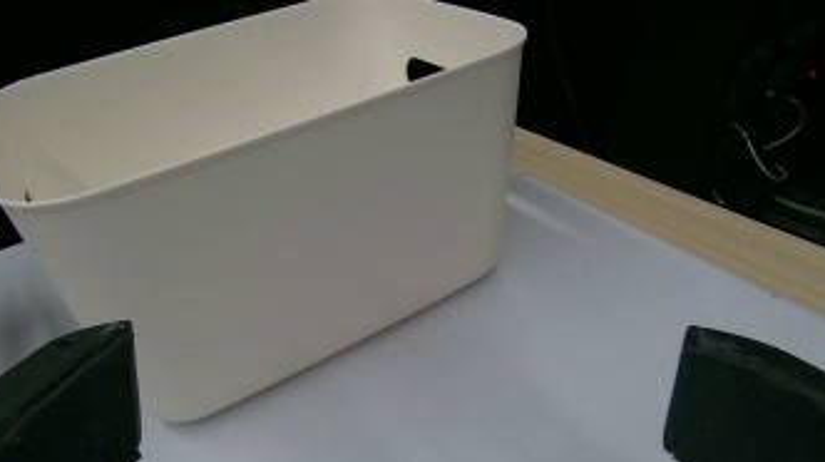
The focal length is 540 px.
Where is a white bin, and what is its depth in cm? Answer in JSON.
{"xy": [249, 190], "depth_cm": 22.0}
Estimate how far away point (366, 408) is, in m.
0.283
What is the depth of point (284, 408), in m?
0.290
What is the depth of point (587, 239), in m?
0.361
